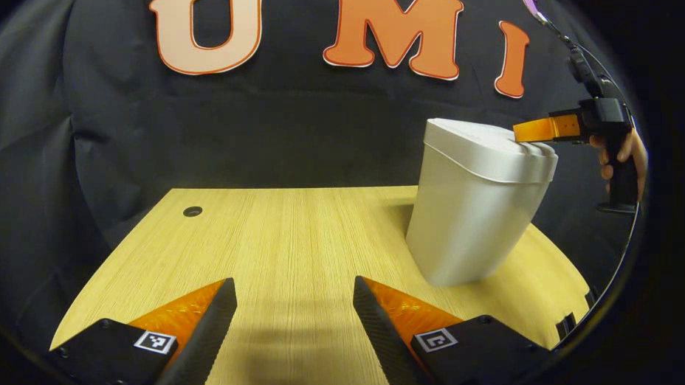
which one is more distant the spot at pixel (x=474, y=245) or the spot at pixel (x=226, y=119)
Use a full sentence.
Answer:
As for the spot at pixel (x=474, y=245) and the spot at pixel (x=226, y=119), the farther away is the spot at pixel (x=226, y=119).
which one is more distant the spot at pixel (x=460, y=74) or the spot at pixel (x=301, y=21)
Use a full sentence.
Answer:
As for the spot at pixel (x=460, y=74) and the spot at pixel (x=301, y=21), the farther away is the spot at pixel (x=460, y=74).
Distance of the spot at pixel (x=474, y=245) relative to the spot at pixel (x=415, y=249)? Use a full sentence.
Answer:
The actual distance between the spot at pixel (x=415, y=249) and the spot at pixel (x=474, y=245) is close to 6.2 in.
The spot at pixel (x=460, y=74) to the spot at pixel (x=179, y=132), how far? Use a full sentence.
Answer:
distance from the spot at pixel (x=460, y=74) to the spot at pixel (x=179, y=132) is roughly 29.9 in
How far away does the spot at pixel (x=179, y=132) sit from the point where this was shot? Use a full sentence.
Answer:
The camera is separated from the spot at pixel (x=179, y=132) by 17.5 in.
